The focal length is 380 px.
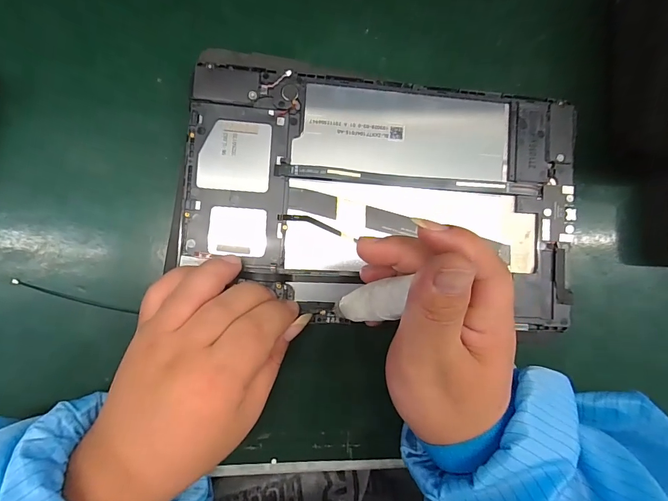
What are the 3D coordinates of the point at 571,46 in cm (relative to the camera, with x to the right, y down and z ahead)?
(17.4, -14.9, 27.7)

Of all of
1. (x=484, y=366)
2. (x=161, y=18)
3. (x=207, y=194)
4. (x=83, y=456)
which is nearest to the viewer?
(x=484, y=366)

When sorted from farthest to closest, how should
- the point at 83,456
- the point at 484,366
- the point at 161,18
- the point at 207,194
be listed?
1. the point at 161,18
2. the point at 207,194
3. the point at 83,456
4. the point at 484,366

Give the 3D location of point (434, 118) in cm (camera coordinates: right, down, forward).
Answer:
(6.3, -8.3, 23.8)

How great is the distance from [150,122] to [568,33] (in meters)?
0.30

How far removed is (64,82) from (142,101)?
0.04m

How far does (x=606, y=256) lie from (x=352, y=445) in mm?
224

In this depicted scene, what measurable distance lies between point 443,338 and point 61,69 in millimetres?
272

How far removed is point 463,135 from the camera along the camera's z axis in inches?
9.39

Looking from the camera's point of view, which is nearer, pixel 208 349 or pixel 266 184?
pixel 208 349

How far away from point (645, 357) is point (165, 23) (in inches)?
15.89

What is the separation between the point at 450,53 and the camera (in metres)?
0.27

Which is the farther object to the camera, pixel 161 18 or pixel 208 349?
pixel 161 18

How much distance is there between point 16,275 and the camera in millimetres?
230

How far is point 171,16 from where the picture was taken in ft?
0.82

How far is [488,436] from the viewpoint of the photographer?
0.17 metres

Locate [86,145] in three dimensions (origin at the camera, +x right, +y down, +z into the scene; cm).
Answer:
(-15.6, -6.6, 23.8)

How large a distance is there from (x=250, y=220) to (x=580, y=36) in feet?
0.89

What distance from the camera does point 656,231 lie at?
267mm

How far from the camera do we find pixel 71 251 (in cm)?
23.6

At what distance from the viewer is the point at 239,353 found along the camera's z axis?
0.583 ft

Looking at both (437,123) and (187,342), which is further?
(437,123)

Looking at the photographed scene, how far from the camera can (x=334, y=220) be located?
0.23 metres
